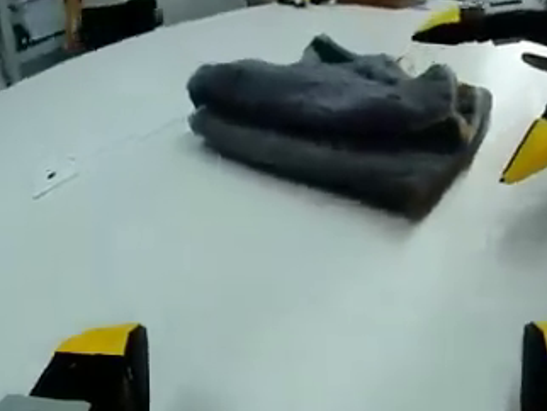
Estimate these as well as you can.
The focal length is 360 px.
Check: point (186, 364) nearer than 0.3 m to camera? Answer: yes
From where this photo was taken, how far away is point (143, 111)? Answer in a sentence. Answer: Seen from the camera, point (143, 111) lies at a depth of 0.411 m.
How much distance lies between point (422, 68) and point (51, 311), point to point? Answer in a sentence. Answer: The Euclidean distance from point (422, 68) to point (51, 311) measures 0.534 m.
Range to point (360, 405)? Answer in a sentence. Answer: Point (360, 405) appears at a camera distance of 0.136 m.
Distance of point (56, 240) from the lens? Answer in a sentence. Answer: The distance between the lens and point (56, 240) is 0.235 m.
the depth at point (180, 369)? Answer in a sentence. Answer: Along the camera's viewing axis, point (180, 369) is 0.158 m out.
